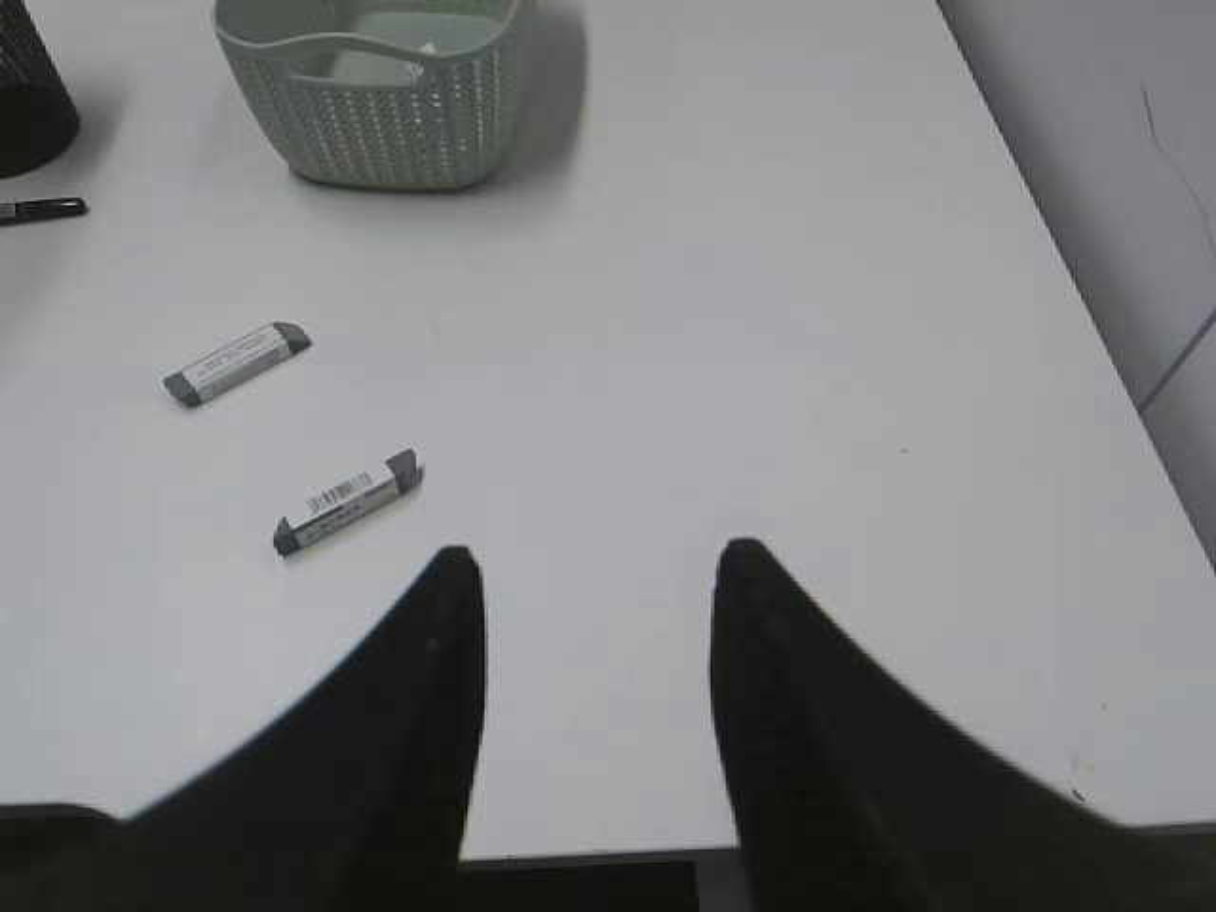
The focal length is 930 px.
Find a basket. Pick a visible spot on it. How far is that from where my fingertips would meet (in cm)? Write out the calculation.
Where the fingertips would meet: at (603, 616), depth ≈ 12.1 cm
Basket: at (371, 86), depth ≈ 44.1 cm
Forward = object depth - fingertip depth = 44.1 - 12.1 = 32.0 cm
Right of the fingertips ≈ -11.2 cm
Down from the fingertips ≈ -18.3 cm
Straight-line distance = √(forward² + right² + down²) = √(32.0² + (-11.2)² + (-18.3)²) = 38.5 cm
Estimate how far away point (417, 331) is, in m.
0.448
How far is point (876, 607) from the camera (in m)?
0.367
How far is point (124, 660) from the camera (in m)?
0.348
